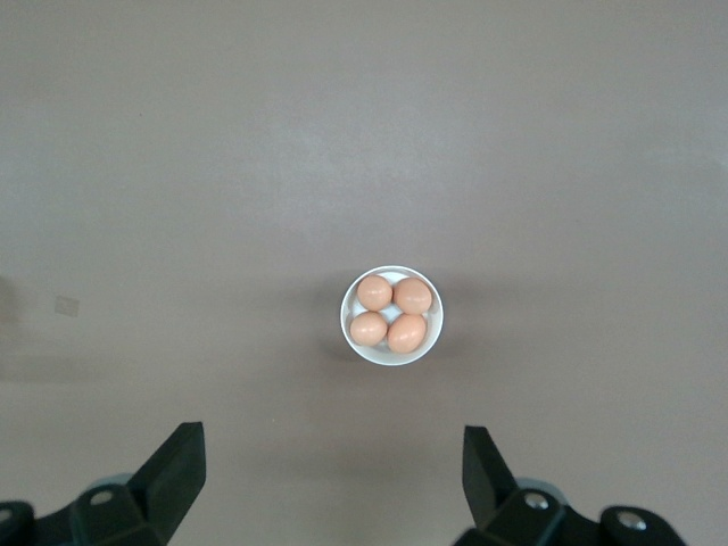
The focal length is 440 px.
Camera-to-spot at pixel (445, 463) range? Use a full sentence.
From the viewpoint of this photo, the spot at pixel (445, 463) is 58.6 centimeters away.
how far away is the bowl at (352, 337) from the camera in this shot
Use a full sentence.
The photo places the bowl at (352, 337) at a depth of 52.1 centimeters.
How far is the spot at pixel (687, 396) away from the bowl at (352, 337)? Use a full sentence.
The real-world distance between the spot at pixel (687, 396) and the bowl at (352, 337) is approximately 44.8 centimeters.
If I'm looking through this camera, how far away is the spot at pixel (418, 396)? Use a full sentence.
Looking through the camera, the spot at pixel (418, 396) is about 57.3 centimeters away.
At what distance from the camera does the spot at pixel (370, 108) appear? Use a full sentence.
Looking through the camera, the spot at pixel (370, 108) is about 52.6 centimeters away.
camera to the spot at pixel (435, 307) distance pls
Use a full sentence.
Looking through the camera, the spot at pixel (435, 307) is about 52.1 centimeters away.
Need depth of the spot at pixel (655, 269) from the camera. Use a full sentence.
The spot at pixel (655, 269) has a depth from the camera of 54.9 centimeters.
depth of the spot at pixel (687, 396)
Use a full sentence.
From where the picture was taken, the spot at pixel (687, 396) is about 57.0 centimeters away.
